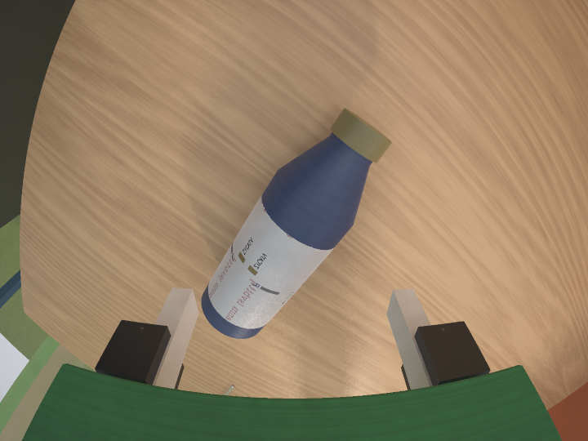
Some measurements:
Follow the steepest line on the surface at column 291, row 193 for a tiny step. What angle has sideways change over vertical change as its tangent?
Approx. 48°.
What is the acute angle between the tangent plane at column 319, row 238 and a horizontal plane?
Approx. 20°.
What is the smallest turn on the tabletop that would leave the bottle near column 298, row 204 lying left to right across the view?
Approx. 58°.
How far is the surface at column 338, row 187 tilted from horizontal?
Approx. 23°.
